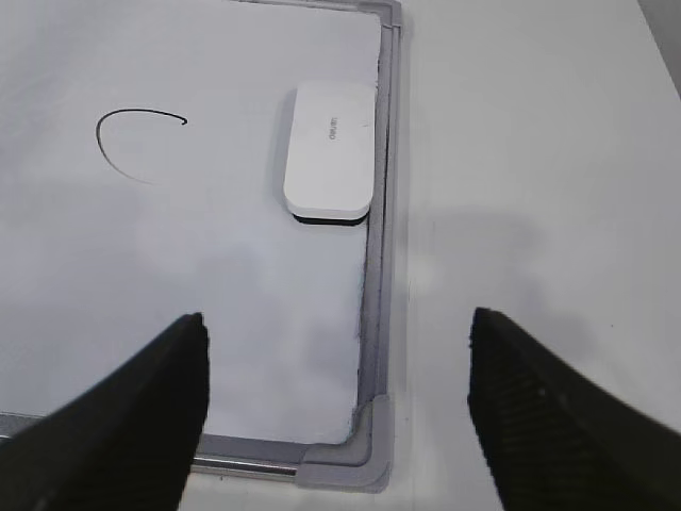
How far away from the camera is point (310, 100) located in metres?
0.399

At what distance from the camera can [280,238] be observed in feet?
1.128

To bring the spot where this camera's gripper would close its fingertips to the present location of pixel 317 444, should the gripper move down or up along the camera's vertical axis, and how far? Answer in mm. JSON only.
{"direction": "down", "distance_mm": 78}

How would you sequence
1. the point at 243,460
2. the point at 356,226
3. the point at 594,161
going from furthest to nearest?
the point at 594,161 → the point at 356,226 → the point at 243,460

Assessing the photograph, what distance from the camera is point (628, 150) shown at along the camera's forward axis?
0.407 m

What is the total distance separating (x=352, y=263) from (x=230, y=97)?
18.9 centimetres

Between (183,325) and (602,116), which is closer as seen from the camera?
(183,325)

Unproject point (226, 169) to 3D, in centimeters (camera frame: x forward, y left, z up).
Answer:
(38.0, 8.5, 4.8)

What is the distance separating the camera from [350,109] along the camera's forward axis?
393mm

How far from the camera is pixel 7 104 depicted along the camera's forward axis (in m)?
0.414

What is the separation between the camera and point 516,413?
0.095 meters

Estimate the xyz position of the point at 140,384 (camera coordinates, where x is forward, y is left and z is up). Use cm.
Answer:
(8.7, 3.3, -2.5)

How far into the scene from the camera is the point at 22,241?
341 mm

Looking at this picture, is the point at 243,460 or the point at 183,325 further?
the point at 243,460

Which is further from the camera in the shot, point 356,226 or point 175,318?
point 356,226

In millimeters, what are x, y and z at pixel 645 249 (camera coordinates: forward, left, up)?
(352, -202, -9)

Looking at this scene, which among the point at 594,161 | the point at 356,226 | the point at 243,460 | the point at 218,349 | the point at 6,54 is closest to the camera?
the point at 243,460

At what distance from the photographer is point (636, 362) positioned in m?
0.306

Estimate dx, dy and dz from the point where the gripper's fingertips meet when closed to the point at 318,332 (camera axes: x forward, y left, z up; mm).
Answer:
(182, 13, -30)

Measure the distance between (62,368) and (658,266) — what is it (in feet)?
1.211

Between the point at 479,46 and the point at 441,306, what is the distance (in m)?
0.277

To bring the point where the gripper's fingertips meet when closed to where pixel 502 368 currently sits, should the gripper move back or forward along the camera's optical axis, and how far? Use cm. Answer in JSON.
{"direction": "back", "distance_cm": 2.1}

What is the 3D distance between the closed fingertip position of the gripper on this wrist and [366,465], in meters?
0.160

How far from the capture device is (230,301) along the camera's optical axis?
31.6 cm

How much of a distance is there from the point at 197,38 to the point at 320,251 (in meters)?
0.257

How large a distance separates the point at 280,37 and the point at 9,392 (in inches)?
13.72

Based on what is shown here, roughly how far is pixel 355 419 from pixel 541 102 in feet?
1.017
